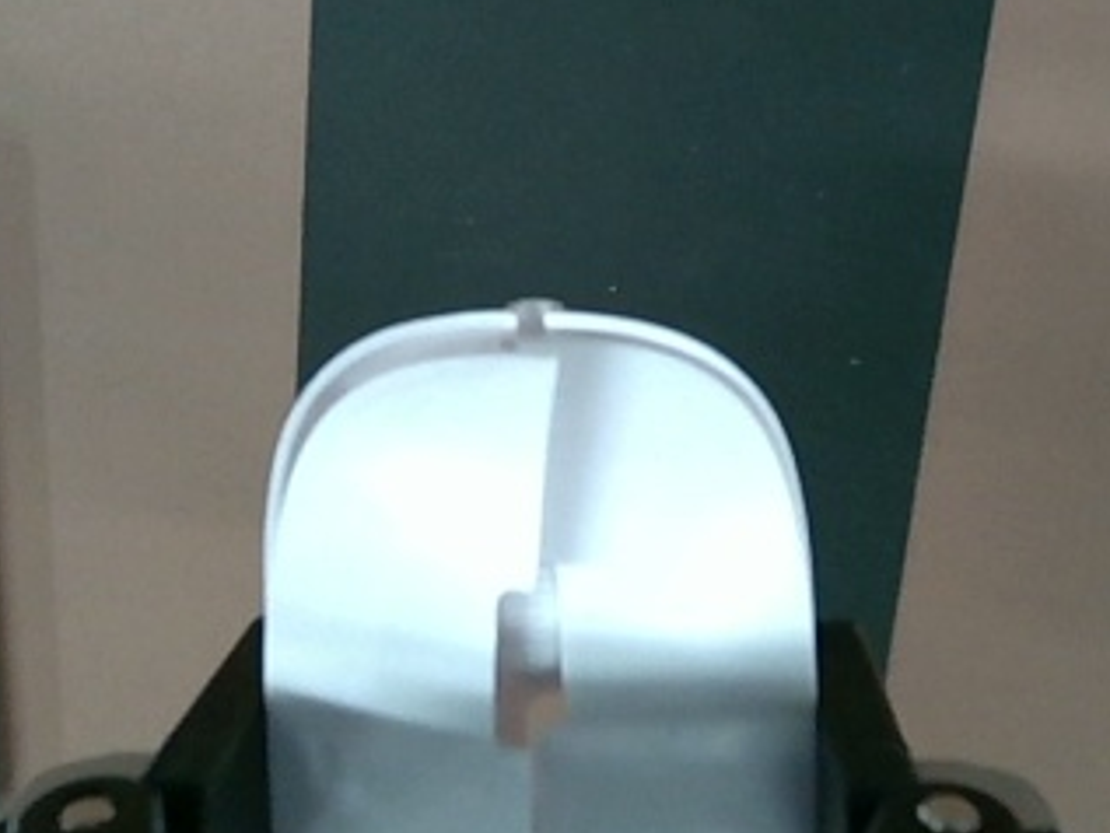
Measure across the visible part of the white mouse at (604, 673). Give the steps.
True size ≈ 5.3 cm
Endpoints: (267, 680), (810, 670)
Apparent size = √((810 - 267)² + (680 - 670)²) = 543 px
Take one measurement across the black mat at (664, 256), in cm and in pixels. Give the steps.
True size ≈ 16.3 cm
Endpoints: (306, 200), (943, 300)
Apparent size = √((943 - 306)² + (300 - 200)²) = 645 px
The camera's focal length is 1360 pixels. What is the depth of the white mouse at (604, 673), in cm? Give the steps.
Distance from the camera = focal length · true size / apparent size = 1360 · 5.3 / 543 = 13.3 cm
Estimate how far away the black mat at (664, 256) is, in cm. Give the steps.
Distance from the camera = focal length · true size / apparent size = 1360 · 16.3 / 645 = 34.4 cm
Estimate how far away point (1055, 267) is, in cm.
33.2
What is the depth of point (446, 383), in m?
0.130
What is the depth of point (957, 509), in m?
0.350
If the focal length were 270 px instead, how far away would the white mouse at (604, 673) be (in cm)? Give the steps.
Distance from the camera = focal length · true size / apparent size = 270 · 5.3 / 543 = 2.6 cm
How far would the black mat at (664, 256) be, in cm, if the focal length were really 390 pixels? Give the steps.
Distance from the camera = focal length · true size / apparent size = 390 · 16.3 / 645 = 9.9 cm
